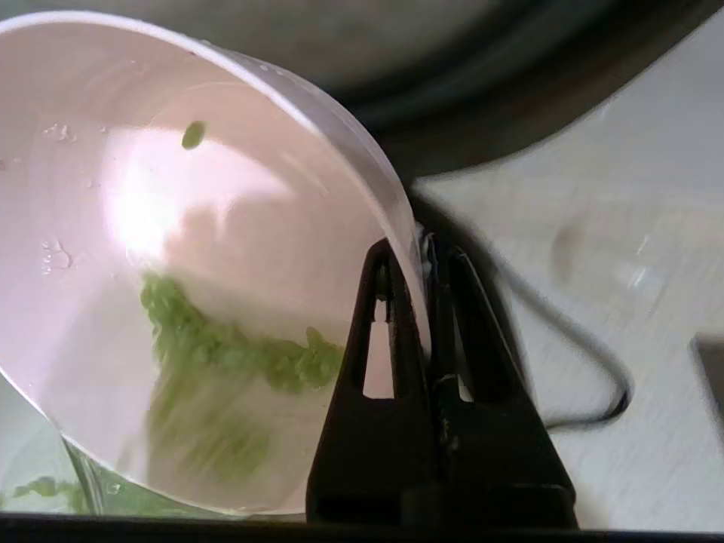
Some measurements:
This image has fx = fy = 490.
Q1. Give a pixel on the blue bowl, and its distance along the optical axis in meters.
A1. blue bowl not visible

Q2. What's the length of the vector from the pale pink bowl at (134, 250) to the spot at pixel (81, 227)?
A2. about 0.021m

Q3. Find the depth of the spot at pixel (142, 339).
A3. about 0.200m

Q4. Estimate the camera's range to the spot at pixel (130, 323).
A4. about 0.199m

